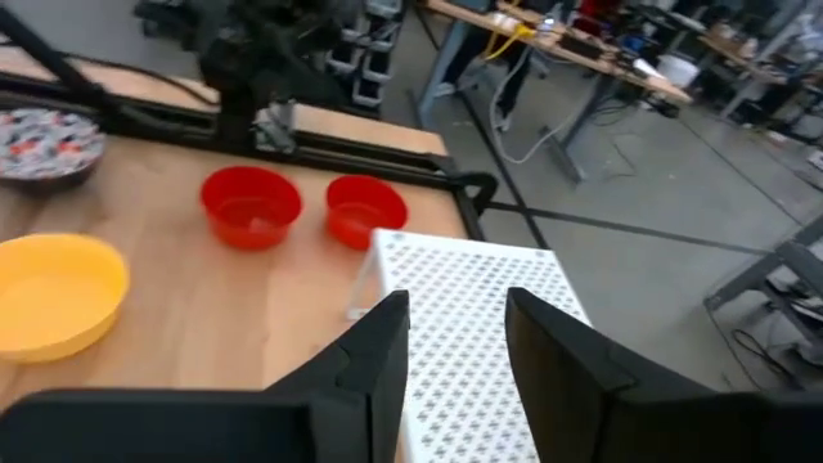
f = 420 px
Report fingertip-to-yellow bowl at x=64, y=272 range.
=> Distance is 444 millimetres.
